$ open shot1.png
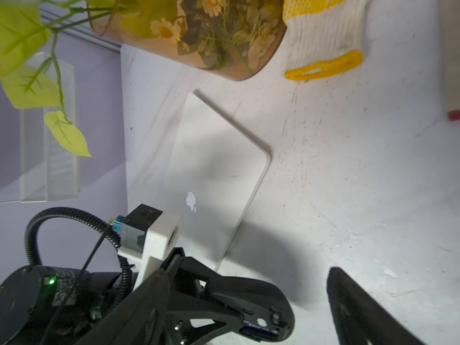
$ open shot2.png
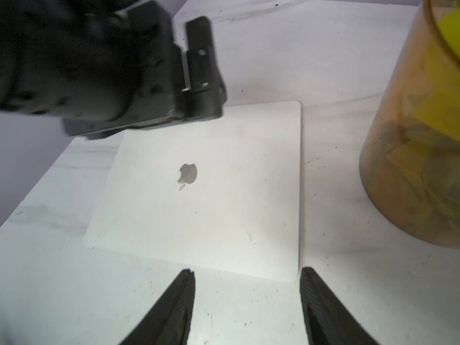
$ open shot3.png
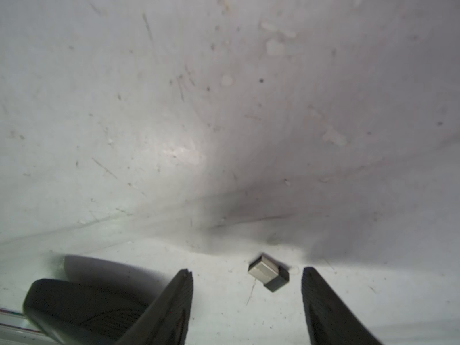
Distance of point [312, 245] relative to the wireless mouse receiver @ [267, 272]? Just about 3 centimetres.
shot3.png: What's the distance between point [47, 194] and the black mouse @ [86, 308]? Straight line: 6 centimetres.
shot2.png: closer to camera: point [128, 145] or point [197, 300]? Point [197, 300] is the nearer one.
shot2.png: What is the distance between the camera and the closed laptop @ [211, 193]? Roughly 27 centimetres from the viewpoint.
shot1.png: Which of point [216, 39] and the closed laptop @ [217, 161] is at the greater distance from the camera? I think the closed laptop @ [217, 161].
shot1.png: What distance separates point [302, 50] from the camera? 20 centimetres from the camera.
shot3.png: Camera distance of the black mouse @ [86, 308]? The depth is 12 centimetres.
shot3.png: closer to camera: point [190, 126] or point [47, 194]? Point [190, 126] is in front.
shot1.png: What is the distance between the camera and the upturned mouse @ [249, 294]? 19 centimetres from the camera.
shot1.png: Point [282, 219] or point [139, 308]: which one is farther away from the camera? That would be point [282, 219].
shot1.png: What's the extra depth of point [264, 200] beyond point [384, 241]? Point [264, 200] is farther by 10 centimetres.
